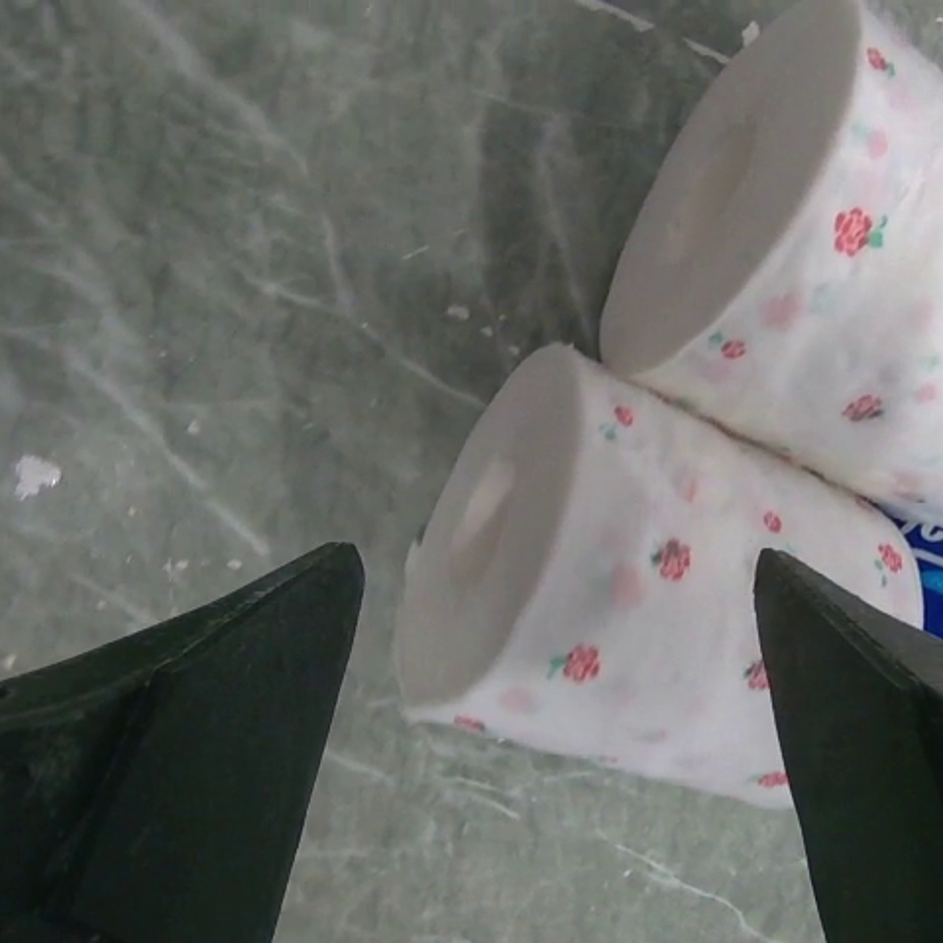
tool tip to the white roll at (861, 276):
8.8 cm
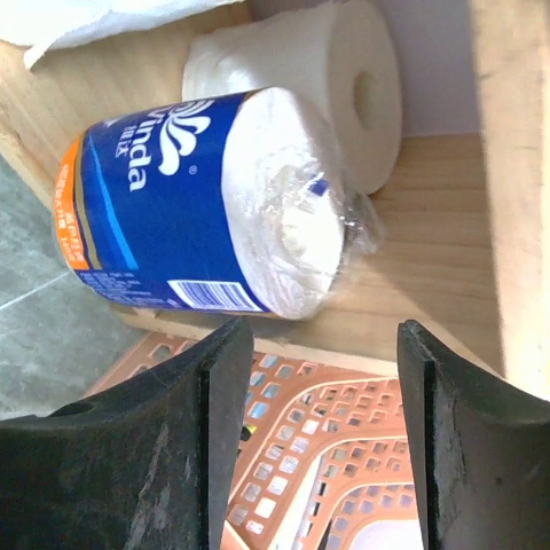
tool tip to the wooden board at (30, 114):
17.0 cm
